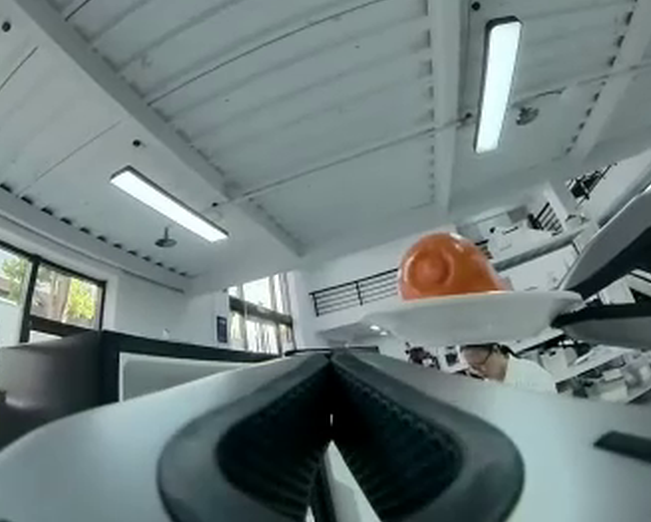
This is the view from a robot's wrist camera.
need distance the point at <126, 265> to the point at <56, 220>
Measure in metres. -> 1.04
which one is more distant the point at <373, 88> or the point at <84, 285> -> point at <84, 285>
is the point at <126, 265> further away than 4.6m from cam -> no
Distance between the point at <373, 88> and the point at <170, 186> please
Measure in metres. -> 1.93
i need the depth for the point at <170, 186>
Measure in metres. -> 2.47
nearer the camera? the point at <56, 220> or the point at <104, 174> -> point at <104, 174>
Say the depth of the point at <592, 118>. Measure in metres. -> 2.44
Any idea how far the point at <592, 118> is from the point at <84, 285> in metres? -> 6.30
